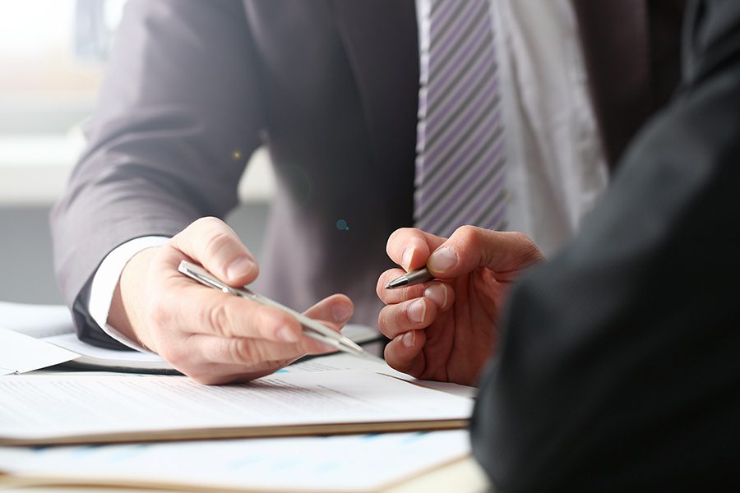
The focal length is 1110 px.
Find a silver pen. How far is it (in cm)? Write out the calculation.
Location: (263, 300)
Opposite edges: (181, 264), (373, 357)
Apparent size = sqrt((373 - 181)^2 + (357 - 264)^2) = 213 px
True size ≈ 12.1 cm
Distance from the camera = focal length * true size / apparent size = 1110 * 12.1 / 213 = 63.1 cm
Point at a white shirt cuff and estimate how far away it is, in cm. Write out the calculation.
Location: (112, 280)
Opposite edges: (103, 330), (131, 240)
Apparent size = sqrt((131 - 103)^2 + (330 - 240)^2) = 94 px
True size ≈ 7.0 cm
Distance from the camera = focal length * true size / apparent size = 1110 * 7.0 / 94 = 82.7 cm
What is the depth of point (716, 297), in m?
0.475
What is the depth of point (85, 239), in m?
0.870
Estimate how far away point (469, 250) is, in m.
0.735
